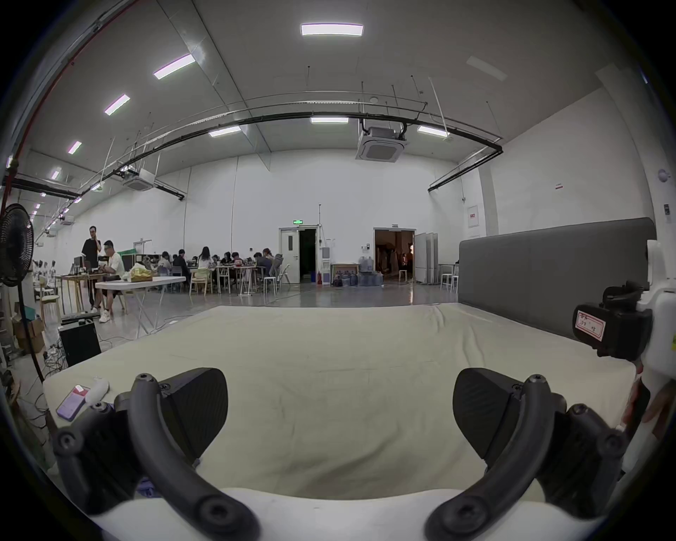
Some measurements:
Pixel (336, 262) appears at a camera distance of 23.7 ft.
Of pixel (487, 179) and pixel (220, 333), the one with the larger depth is pixel (487, 179).
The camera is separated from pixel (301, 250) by 24.3 ft.
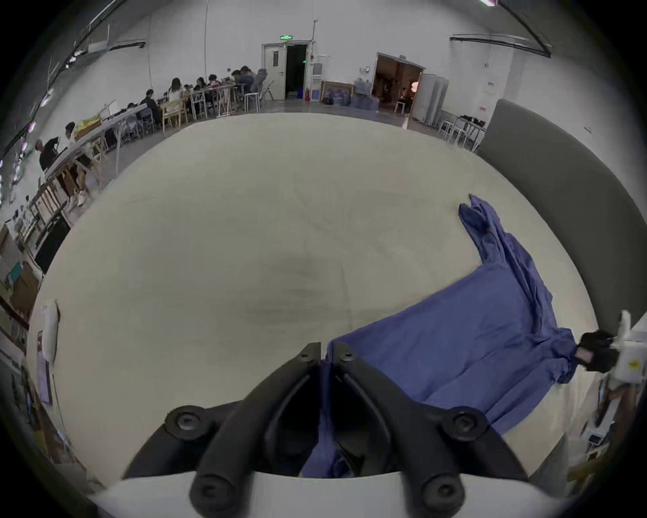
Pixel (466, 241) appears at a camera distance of 1.0 ft.
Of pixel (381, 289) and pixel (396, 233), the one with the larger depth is pixel (396, 233).
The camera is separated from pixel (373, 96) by 14.1 ft.
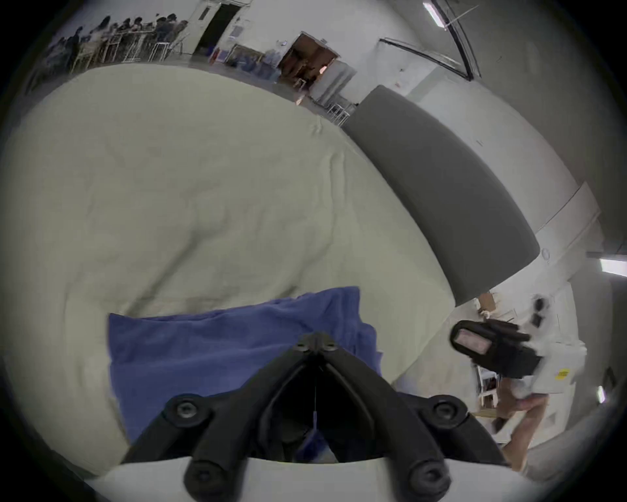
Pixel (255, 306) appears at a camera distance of 0.7 ft.
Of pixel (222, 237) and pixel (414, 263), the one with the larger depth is pixel (414, 263).
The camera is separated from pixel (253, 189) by 1.0 ft.
